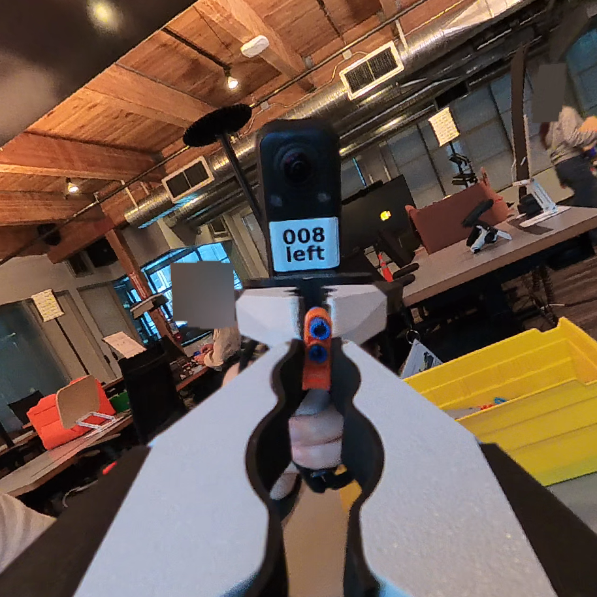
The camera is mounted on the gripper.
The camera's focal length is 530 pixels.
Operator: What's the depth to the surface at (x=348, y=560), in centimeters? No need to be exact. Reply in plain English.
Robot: The camera sees the surface at (x=348, y=560) at a depth of 7 centimeters.
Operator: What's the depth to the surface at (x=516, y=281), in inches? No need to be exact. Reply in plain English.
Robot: The depth of the surface at (x=516, y=281) is 196 inches.
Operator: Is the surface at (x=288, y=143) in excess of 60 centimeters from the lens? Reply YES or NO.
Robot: NO
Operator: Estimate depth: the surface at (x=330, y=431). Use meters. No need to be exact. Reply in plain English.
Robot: From where the picture was taken, the surface at (x=330, y=431) is about 0.26 meters away.
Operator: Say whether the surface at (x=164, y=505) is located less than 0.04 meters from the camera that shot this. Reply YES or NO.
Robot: NO
